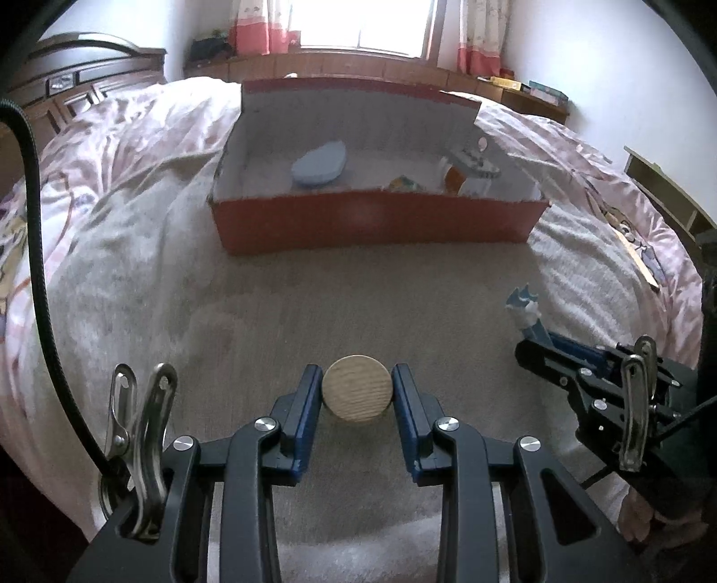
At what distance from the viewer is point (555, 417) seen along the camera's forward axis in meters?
0.14

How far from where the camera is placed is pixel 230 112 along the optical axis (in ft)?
1.21

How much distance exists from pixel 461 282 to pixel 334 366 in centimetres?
12.5

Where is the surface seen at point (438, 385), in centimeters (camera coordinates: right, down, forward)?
(4.6, 4.9, 15.1)

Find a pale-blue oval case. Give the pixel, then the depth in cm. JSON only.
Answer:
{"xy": [319, 164], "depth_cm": 20.5}

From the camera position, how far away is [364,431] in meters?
0.13

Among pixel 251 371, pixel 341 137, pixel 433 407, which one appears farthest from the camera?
pixel 341 137

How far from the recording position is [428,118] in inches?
10.63

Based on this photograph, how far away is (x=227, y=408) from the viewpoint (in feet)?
0.42

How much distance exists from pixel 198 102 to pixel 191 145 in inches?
11.73

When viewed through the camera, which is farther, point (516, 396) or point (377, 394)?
point (516, 396)

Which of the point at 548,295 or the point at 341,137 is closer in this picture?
the point at 548,295

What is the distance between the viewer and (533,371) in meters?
0.14

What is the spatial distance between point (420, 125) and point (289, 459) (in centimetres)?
34.5

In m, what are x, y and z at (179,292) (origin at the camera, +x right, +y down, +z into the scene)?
(-0.122, -0.006, 0.159)

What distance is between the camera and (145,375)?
0.12 metres

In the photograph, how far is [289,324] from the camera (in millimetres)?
161

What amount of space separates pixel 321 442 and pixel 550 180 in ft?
1.62
